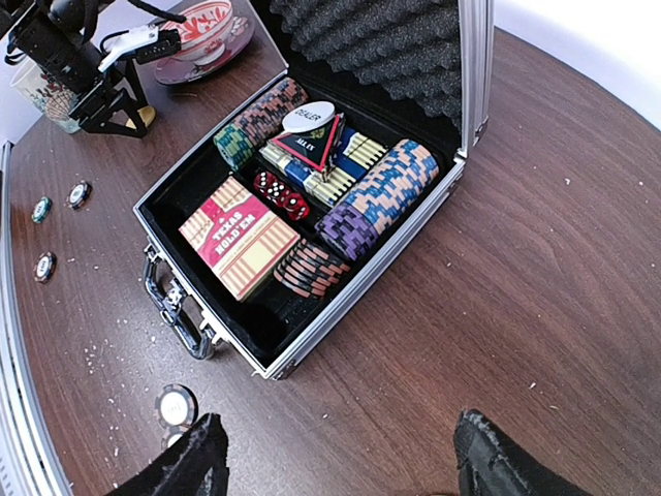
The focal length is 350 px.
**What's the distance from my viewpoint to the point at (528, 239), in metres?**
0.242 meters.

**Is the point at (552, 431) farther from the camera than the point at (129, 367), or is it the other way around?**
The point at (129, 367).

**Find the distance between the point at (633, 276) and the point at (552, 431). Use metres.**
0.139 meters.

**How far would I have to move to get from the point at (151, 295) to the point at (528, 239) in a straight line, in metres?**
0.313 meters.

